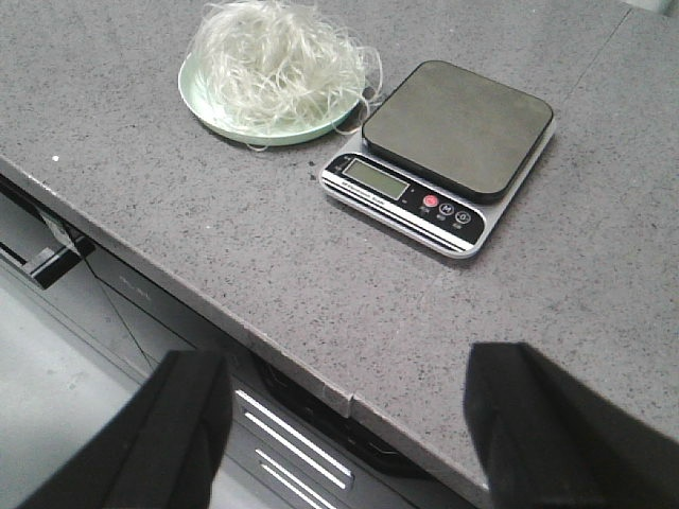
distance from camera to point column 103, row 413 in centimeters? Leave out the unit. 114.7
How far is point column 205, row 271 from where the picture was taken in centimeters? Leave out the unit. 40.2
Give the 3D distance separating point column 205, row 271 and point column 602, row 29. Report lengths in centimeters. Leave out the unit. 55.5
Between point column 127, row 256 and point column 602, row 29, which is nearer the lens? point column 127, row 256
